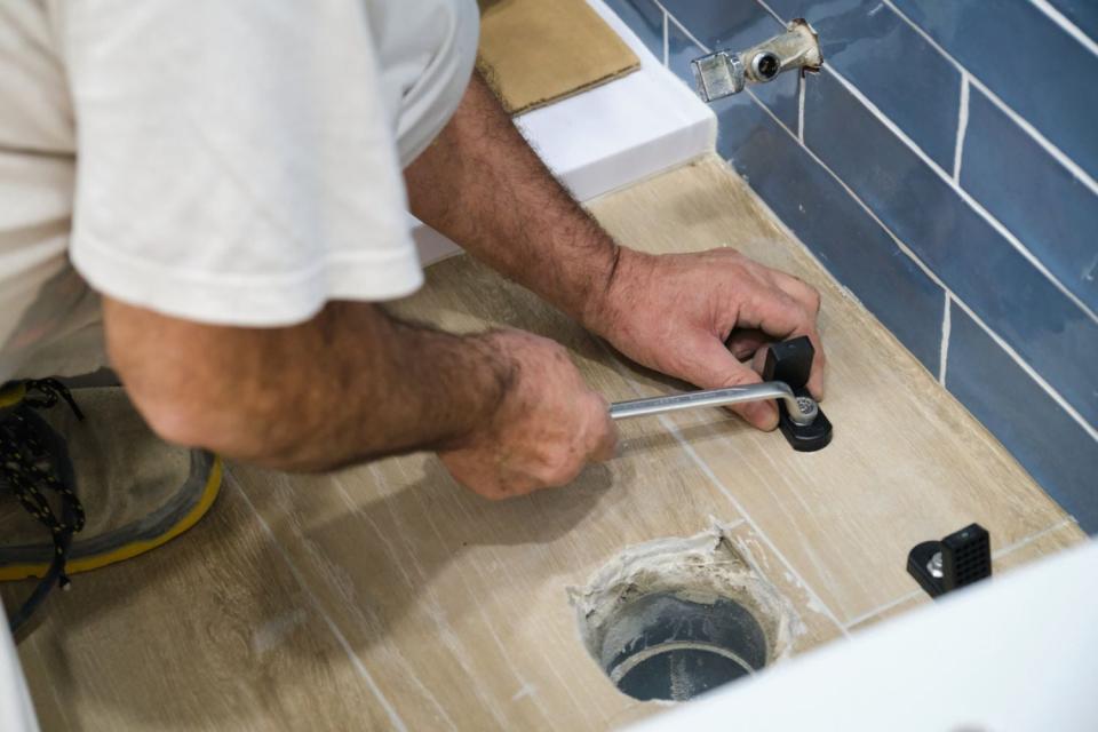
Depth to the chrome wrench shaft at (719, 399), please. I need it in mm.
1307 millimeters
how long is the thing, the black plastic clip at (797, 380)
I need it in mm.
71 millimeters
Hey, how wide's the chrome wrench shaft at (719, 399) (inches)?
0.4 inches
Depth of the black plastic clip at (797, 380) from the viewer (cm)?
134.1 centimeters
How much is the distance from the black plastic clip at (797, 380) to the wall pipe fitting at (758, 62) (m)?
0.201 meters
